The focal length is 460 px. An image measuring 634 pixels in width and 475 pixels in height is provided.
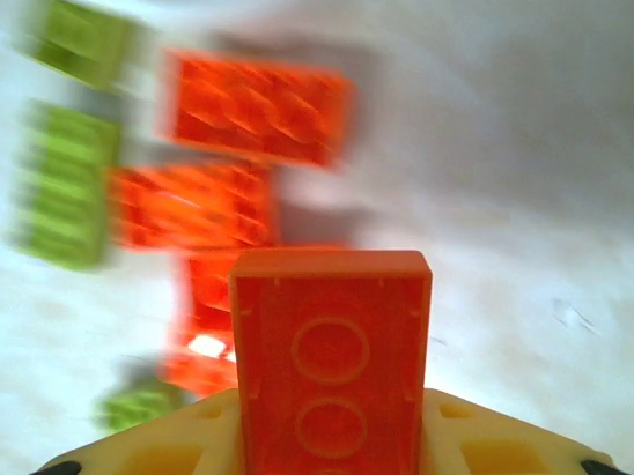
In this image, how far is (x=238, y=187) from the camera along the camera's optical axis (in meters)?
0.165

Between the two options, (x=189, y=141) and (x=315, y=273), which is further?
(x=189, y=141)

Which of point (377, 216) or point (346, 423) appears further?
point (377, 216)

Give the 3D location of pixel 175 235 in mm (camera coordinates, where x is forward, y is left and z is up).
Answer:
(173, 54, 1)

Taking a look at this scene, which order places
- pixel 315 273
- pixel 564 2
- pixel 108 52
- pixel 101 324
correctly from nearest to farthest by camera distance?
pixel 315 273 → pixel 564 2 → pixel 108 52 → pixel 101 324

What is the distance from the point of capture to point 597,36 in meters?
0.148

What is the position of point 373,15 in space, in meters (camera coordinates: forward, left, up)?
(0.164, -0.020, 0.080)

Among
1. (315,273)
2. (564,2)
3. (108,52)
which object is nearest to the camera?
(315,273)

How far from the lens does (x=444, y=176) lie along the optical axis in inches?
6.52

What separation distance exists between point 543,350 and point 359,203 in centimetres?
8.8

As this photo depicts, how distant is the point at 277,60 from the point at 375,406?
0.455ft

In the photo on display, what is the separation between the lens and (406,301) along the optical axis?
71 millimetres

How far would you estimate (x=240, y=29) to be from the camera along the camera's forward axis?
176mm

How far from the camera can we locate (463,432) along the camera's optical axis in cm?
7.1

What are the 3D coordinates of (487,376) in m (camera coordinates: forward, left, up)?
(0.172, -0.065, -0.053)

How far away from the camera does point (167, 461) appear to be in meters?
0.071

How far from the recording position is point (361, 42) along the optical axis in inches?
6.54

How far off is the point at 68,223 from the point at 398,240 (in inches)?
5.16

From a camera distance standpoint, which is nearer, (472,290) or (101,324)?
(472,290)

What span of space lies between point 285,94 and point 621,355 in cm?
15.1

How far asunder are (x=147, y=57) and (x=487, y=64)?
5.23 inches

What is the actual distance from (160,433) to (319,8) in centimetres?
15.2

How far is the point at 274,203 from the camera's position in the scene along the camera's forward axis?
0.599 feet
